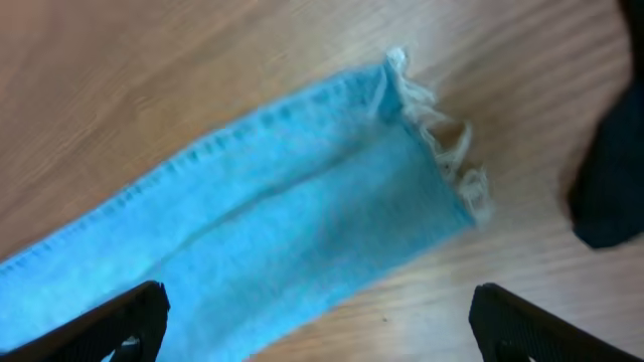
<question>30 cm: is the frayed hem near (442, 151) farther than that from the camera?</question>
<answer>No.</answer>
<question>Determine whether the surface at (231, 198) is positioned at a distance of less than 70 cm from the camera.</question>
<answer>Yes.</answer>
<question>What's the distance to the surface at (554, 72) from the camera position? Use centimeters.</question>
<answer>Approximately 17.9 cm.</answer>
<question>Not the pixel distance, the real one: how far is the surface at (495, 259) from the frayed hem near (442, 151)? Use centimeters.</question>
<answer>Approximately 8.3 cm.</answer>
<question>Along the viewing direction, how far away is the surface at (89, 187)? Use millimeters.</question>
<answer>Approximately 313 mm.</answer>
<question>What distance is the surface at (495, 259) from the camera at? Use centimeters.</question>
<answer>Approximately 21.7 cm.</answer>
